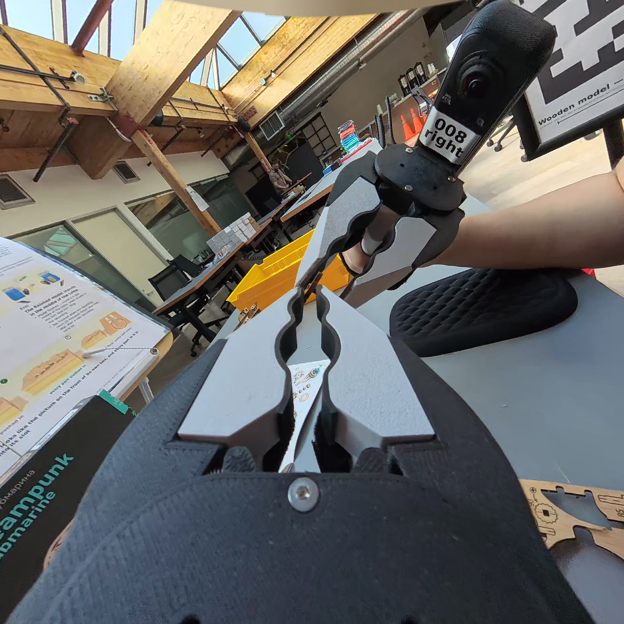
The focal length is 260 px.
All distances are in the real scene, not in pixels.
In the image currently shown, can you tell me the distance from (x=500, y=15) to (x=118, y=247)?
224.52 inches

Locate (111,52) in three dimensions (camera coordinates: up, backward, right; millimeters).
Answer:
(4310, -4348, -3322)

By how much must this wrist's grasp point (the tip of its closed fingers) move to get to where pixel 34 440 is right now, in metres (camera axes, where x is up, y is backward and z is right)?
(-0.170, -0.163, -0.334)

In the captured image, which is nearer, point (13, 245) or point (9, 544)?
point (9, 544)

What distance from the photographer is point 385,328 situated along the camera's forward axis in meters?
0.382

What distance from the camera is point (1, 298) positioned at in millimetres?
380

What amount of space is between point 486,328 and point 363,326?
226 millimetres

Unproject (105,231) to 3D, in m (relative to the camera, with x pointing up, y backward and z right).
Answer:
(1.365, -4.460, -3.513)

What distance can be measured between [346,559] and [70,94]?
17.258 ft

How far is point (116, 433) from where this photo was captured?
300 mm

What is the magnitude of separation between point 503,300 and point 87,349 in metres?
0.574

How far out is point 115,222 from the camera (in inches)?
184.90

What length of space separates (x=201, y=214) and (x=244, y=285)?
4.577 m

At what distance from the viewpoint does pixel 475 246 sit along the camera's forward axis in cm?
28.7

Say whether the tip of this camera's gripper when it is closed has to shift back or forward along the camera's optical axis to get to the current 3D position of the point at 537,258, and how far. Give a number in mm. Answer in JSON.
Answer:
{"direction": "forward", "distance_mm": 125}

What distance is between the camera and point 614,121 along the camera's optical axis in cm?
48.9

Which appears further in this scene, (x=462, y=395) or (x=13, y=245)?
(x=13, y=245)

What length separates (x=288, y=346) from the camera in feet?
0.341

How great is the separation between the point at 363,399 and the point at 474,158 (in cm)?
410.4

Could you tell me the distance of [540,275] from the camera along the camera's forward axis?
278mm

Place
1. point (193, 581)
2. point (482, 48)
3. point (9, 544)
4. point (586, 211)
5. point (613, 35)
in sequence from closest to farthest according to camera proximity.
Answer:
point (193, 581), point (482, 48), point (9, 544), point (586, 211), point (613, 35)

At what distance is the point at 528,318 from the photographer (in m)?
0.249

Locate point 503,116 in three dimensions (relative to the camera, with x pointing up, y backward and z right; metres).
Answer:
(0.117, -0.157, 0.115)

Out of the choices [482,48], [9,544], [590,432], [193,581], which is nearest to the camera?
[193,581]

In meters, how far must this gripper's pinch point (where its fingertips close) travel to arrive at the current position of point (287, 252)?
0.632

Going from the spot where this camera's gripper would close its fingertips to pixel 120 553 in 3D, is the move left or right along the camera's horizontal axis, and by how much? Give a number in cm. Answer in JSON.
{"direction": "left", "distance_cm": 3.1}

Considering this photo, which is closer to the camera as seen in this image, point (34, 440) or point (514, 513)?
point (514, 513)
